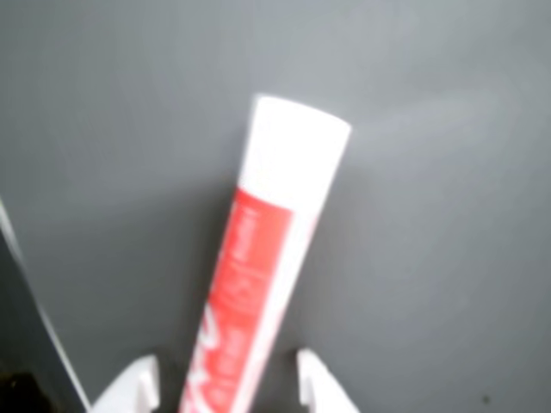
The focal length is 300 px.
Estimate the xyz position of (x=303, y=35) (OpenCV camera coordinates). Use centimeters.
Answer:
(0.8, -4.4, 7.6)

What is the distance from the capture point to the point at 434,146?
0.078 meters

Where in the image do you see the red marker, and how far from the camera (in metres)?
(263, 285), 0.069 metres

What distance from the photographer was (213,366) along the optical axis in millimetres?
80

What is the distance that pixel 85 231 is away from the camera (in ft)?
0.315

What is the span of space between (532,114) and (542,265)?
0.041 metres

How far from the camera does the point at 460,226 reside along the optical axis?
82 mm

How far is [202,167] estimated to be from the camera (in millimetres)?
87

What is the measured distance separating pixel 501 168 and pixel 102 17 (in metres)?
0.113

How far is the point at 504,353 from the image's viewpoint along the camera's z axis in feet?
0.290

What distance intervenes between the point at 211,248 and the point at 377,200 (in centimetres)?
5.1

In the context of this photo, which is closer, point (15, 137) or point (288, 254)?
point (288, 254)

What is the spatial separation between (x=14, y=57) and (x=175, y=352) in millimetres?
105

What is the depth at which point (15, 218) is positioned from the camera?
3.86 inches

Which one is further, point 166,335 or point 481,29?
point 166,335

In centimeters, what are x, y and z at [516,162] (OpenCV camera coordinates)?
(6.2, -1.2, 7.6)

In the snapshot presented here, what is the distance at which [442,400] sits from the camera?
0.095 meters
